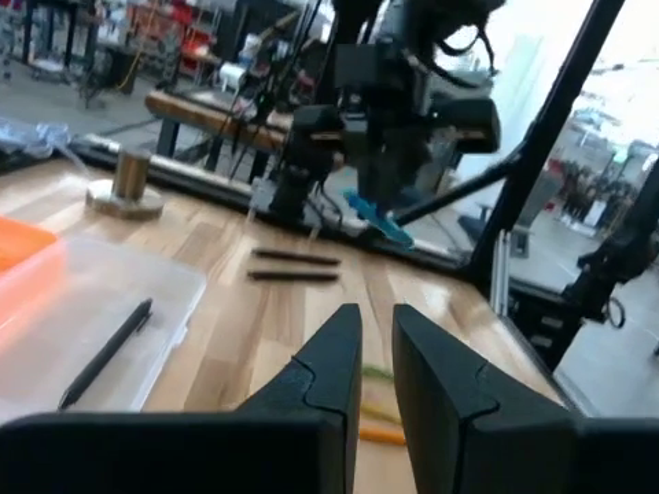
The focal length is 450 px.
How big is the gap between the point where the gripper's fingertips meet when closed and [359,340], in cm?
2.4

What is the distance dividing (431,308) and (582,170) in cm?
480.7

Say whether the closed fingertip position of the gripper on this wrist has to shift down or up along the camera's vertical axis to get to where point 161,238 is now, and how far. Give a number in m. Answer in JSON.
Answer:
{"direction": "up", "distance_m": 0.031}

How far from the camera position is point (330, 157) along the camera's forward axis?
2.364 feet

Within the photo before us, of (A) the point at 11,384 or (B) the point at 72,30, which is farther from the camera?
(B) the point at 72,30

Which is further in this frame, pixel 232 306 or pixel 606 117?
pixel 606 117

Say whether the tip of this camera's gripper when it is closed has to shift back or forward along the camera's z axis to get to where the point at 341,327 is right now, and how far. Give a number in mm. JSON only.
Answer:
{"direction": "back", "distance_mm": 18}

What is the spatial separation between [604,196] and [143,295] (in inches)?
205.32

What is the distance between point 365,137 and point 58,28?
5.766 meters

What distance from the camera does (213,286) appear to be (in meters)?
0.497

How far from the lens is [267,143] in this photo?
5.584 ft

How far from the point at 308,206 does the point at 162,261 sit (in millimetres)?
399

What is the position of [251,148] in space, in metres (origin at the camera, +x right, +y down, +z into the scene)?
(-0.297, -0.376, 1.718)

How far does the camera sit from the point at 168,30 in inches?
186.69

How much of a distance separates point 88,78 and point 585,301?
548.2cm

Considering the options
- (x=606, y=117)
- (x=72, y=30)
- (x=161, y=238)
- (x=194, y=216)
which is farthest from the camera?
(x=72, y=30)

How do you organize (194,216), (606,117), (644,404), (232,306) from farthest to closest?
(606,117)
(644,404)
(194,216)
(232,306)

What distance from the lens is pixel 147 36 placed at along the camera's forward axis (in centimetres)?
477.6

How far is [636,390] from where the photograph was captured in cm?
280.4

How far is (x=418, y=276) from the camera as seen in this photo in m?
0.750

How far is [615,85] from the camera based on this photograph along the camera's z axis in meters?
4.337

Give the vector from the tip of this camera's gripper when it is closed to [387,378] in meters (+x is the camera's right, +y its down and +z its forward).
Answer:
(0.045, 0.111, 0.332)

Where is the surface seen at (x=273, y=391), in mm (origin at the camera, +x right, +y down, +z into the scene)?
(-8, 21, 64)

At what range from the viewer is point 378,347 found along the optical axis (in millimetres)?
490

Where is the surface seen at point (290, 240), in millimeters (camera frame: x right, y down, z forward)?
(-61, -10, 705)

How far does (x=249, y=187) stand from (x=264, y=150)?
914mm

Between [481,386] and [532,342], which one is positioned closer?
[481,386]
